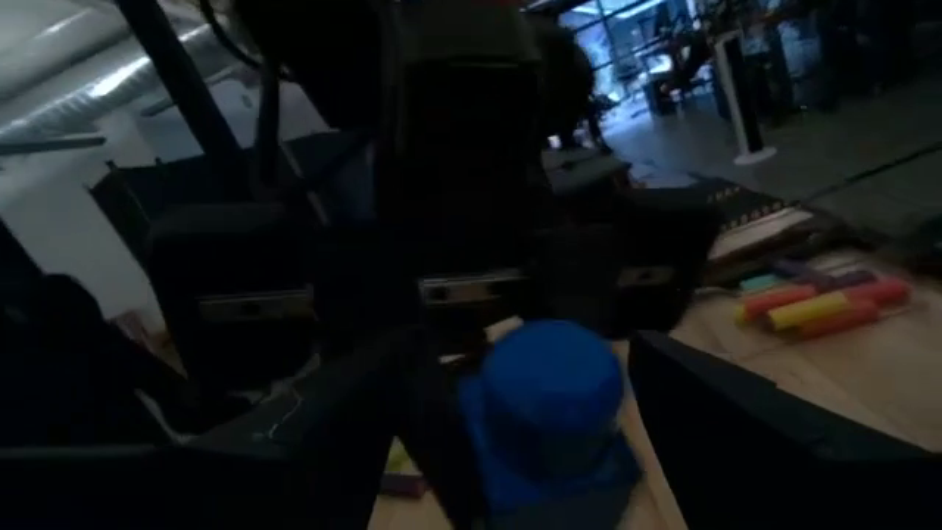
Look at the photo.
Operator: How far left or right of the fingertips is the brick @ 552,412 in cm? Leave out the unit. Count right as positive.
Robot: +0.4
